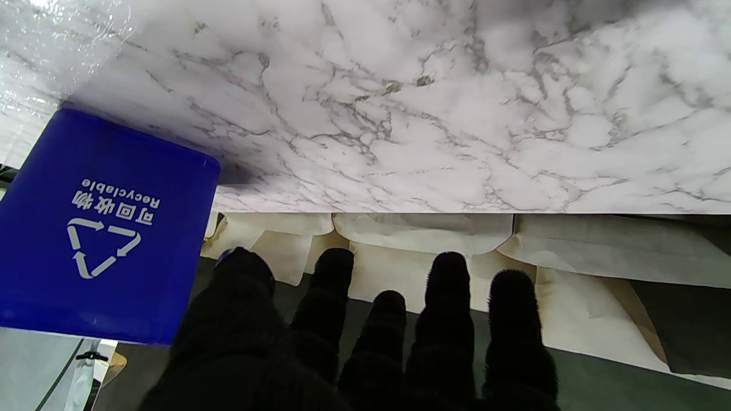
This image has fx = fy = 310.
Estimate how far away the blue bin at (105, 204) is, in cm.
35.2
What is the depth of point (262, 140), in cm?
35.9
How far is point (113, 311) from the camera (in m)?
0.337
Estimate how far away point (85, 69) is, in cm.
28.4
